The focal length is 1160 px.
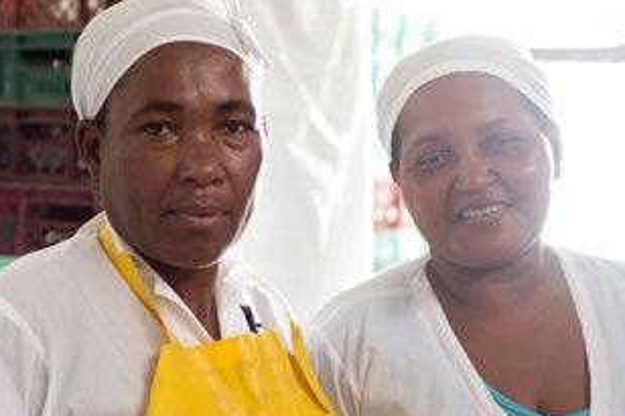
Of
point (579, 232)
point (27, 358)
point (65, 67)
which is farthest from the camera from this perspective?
point (579, 232)

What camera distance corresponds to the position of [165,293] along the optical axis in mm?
1372

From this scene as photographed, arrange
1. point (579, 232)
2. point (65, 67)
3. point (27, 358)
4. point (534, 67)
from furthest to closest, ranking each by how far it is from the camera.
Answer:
point (579, 232) > point (65, 67) > point (534, 67) > point (27, 358)

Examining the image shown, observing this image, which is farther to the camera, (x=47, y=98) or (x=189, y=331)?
(x=47, y=98)

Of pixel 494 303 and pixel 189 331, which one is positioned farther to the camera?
pixel 494 303

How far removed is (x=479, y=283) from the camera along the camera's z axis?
1655mm

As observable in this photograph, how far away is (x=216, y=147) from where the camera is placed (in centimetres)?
137

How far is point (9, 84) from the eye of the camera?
290 centimetres

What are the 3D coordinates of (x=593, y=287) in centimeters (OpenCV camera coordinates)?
(40, 11, 170)

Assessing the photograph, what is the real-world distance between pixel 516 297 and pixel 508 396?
0.53ft

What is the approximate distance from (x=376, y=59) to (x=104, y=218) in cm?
256

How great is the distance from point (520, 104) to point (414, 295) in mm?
302

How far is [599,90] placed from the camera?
20.9 ft

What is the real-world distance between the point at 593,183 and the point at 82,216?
4.08 metres

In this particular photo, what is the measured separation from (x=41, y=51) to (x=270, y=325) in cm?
163

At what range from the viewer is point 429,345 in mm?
1590

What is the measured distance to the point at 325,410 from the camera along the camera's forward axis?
1491mm

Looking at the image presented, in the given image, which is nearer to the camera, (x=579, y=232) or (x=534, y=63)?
(x=534, y=63)

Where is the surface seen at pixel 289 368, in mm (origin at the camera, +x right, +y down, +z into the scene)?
(-30, 203, 1463)

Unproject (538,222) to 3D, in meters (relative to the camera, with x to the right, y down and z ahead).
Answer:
(0.31, 0.02, 1.64)

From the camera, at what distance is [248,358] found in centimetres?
139

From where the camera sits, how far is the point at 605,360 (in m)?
1.61

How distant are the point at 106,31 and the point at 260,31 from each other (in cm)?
170
